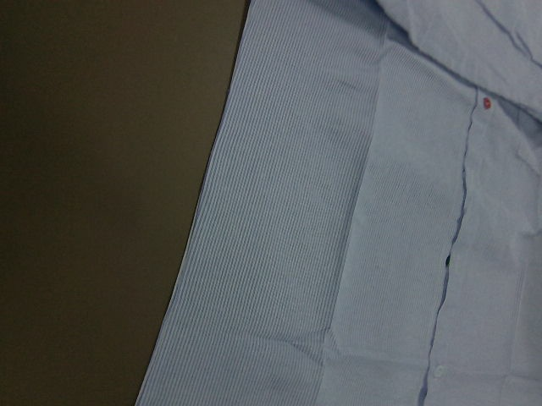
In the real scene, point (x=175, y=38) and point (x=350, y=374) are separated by 30 cm, point to point.
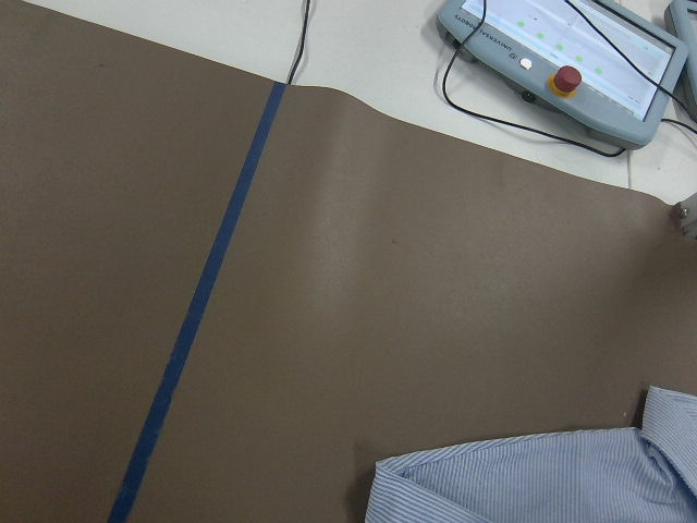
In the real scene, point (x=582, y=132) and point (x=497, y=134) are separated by 12 cm, point to point.
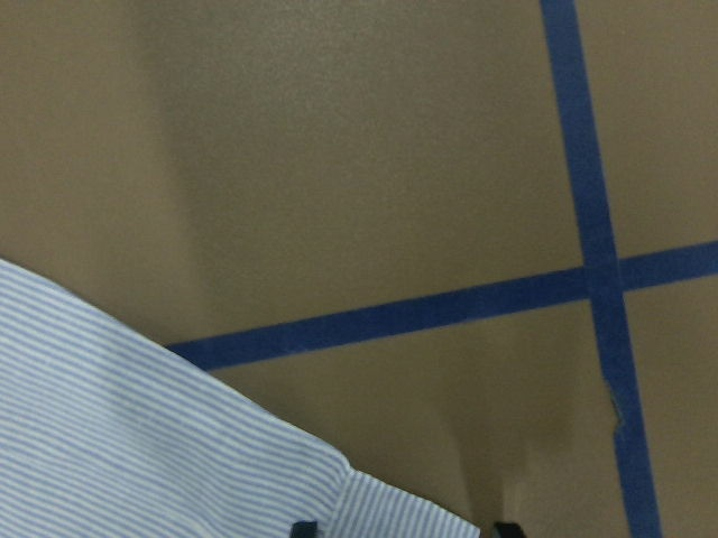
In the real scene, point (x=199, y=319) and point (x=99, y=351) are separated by 3 cm, point to point.
